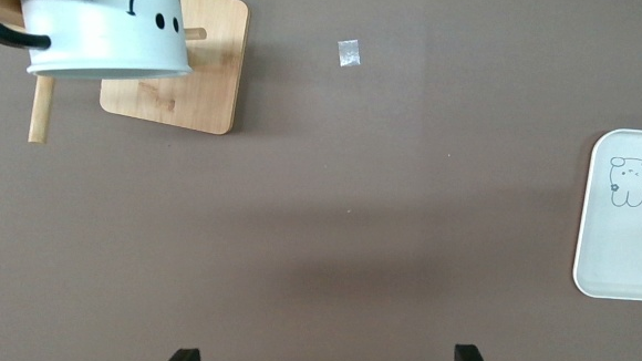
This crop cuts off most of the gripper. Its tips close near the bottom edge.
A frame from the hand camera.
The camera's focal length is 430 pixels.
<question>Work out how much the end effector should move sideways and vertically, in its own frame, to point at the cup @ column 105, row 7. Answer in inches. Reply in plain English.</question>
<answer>The in-plane displacement from the gripper axis to the cup @ column 105, row 7 amounts to 5.2 in left and 6.3 in up.</answer>
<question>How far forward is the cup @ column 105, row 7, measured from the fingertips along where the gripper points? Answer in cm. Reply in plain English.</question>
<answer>Depth-wise, along the approach, the cup @ column 105, row 7 lies in front of the fingers by 8.9 cm.</answer>
